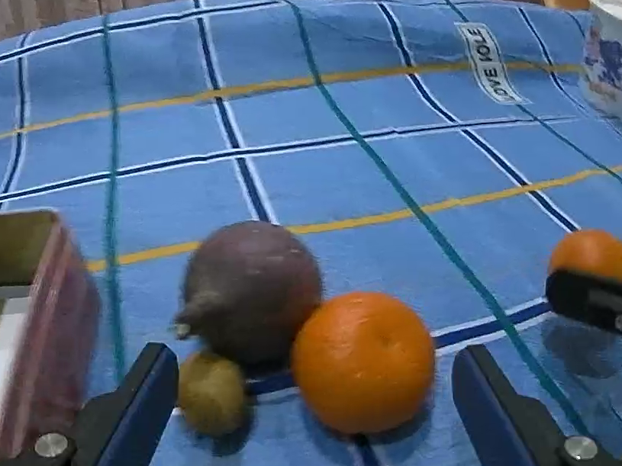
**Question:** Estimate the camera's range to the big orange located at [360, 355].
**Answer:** 13.3 cm

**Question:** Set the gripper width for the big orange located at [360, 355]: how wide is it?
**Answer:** 4.4 cm

